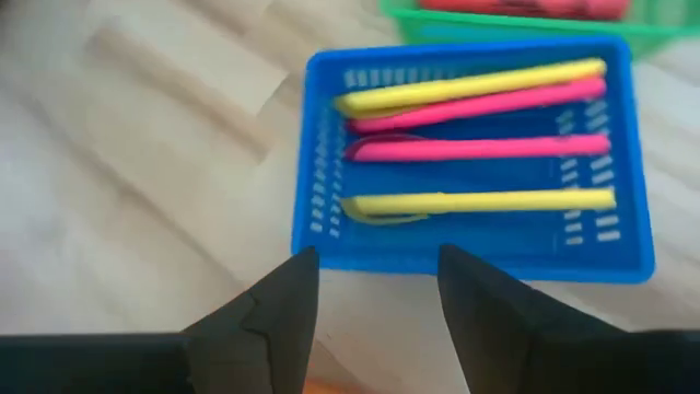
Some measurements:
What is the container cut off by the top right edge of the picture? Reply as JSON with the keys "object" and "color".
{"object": "basket", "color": "green"}
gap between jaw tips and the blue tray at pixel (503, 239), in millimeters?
Something like 124 millimetres.
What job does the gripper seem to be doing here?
Sorting or picking up pens
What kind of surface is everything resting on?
Everything rests on a pale surface with a wood-plank pattern.
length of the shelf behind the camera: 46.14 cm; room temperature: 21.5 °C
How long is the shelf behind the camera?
46.14 cm
